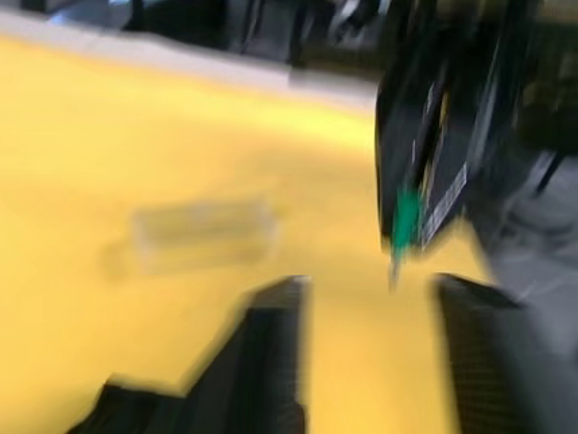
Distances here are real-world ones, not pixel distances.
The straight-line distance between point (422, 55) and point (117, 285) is 0.239 m.
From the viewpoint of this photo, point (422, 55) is 0.148 m away.
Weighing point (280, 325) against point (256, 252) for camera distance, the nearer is point (280, 325).
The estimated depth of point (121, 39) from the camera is 0.703 m.
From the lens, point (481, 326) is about 0.073 m away.
